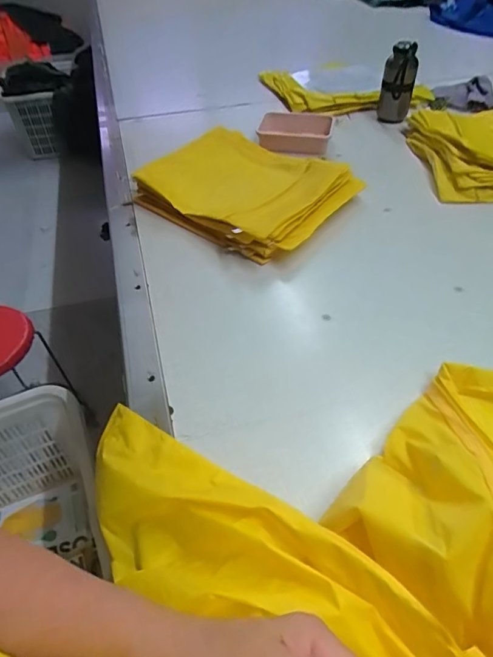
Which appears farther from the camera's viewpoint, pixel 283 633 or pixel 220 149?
pixel 220 149

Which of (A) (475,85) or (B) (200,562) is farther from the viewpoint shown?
(A) (475,85)

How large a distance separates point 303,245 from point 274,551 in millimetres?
520

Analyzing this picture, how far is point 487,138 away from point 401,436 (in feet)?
2.72

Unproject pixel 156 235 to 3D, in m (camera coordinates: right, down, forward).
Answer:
(-0.167, -0.173, 0.823)

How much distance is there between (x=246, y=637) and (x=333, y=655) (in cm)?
4.3

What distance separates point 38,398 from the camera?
3.534 feet

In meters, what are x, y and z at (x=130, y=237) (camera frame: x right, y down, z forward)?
(-0.218, -0.173, 0.840)

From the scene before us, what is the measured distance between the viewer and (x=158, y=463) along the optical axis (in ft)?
1.65

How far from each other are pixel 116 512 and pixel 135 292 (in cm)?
35.3

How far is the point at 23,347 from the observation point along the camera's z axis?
45.17 inches

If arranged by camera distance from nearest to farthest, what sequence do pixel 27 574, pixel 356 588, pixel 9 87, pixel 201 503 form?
pixel 27 574
pixel 356 588
pixel 201 503
pixel 9 87

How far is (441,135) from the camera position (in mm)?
989

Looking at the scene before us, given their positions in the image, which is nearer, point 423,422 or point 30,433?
point 423,422

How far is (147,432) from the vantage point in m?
0.54

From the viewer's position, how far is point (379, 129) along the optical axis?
1.15 metres

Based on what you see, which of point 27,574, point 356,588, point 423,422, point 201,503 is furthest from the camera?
point 423,422

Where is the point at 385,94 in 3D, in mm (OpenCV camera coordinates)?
(349, -586, 1114)

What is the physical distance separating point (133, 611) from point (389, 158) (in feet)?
3.27

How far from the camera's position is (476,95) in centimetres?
122.9

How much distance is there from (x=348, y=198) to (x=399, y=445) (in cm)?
52.4

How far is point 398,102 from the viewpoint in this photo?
1.11 meters

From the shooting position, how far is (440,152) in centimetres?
95.8
